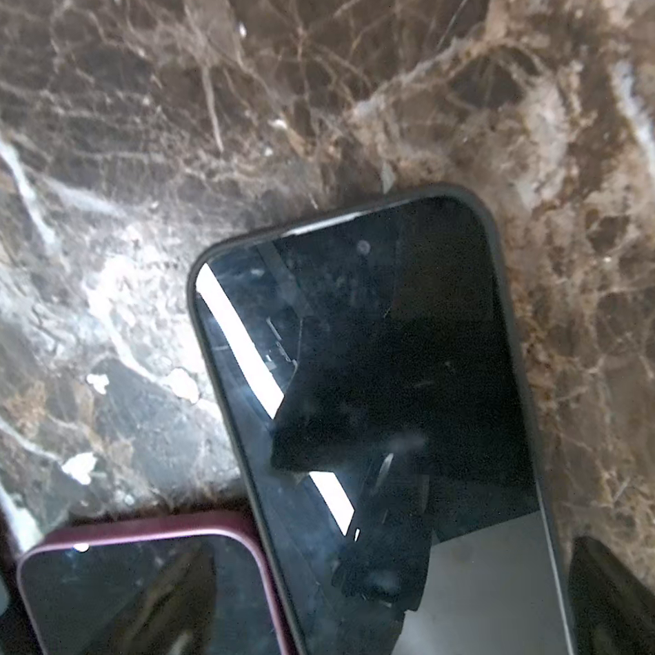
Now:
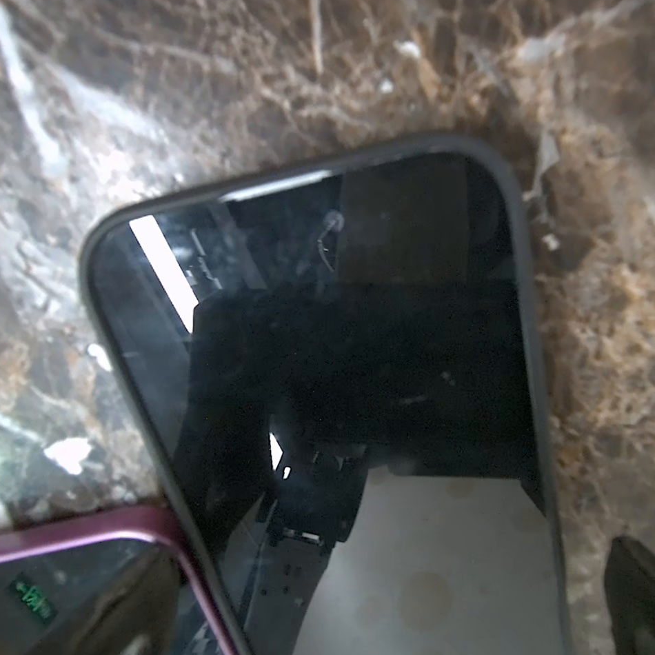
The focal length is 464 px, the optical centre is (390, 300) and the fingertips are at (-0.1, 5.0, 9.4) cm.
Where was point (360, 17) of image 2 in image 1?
[243, 110]
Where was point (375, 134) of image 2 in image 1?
[266, 185]
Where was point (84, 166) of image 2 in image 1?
[72, 242]
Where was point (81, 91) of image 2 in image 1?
[66, 192]
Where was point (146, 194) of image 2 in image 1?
[115, 254]
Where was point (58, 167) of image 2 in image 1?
[55, 246]
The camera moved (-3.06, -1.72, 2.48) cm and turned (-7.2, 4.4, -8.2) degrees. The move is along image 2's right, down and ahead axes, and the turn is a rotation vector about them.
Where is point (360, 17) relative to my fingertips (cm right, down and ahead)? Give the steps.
In image 1: (243, 110)
Lens distortion: small
With the camera's turn undone = (243, 110) rotated by (7.2, -4.4, 8.2) degrees = (228, 7)
Disparity in x = 228 - 360 = -132 px
Pixels from centre = 228 - 390 = -162 px
Depth = (focal length * move right - pixels from centre * move ahead) / disparity = (464 * (-3.06) - (-162) * 2.48) / (-132) = (-1419.84 - (-401.76)) / (-132) = -1018.08 / (-132) = 7.7 cm
Right of the camera ≈ -0.5 cm
Down from the camera ≈ -4.4 cm
From the fingertips = (right, down, depth) - fingertips = (-0.5, -4.4, 7.7) - (-0.1, 5.0, 9.4) = (-0.4, -9.4, -1.7) cm
Between the fingers? no
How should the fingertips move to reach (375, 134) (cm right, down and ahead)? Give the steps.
In image 1: (266, 185)
Lens distortion: small
With the camera's turn undone = (266, 185) rotated by (7.2, -4.4, 8.2) degrees = (244, 97)
Disparity in x = 244 - 375 = -131 px
Pixels from centre = 244 - 390 = -146 px
Depth = (focal length * move right - pixels from centre * move ahead) / disparity = (464 * (-3.06) - (-146) * 2.48) / (-131) = (-1419.84 - (-362.08)) / (-131) = -1057.76 / (-131) = 8.1 cm
Right of the camera ≈ -0.3 cm
Down from the camera ≈ -2.7 cm
From the fingertips = (right, down, depth) - fingertips = (-0.3, -2.7, 8.1) - (-0.1, 5.0, 9.4) = (-0.2, -7.7, -1.3) cm
Between the fingers? no
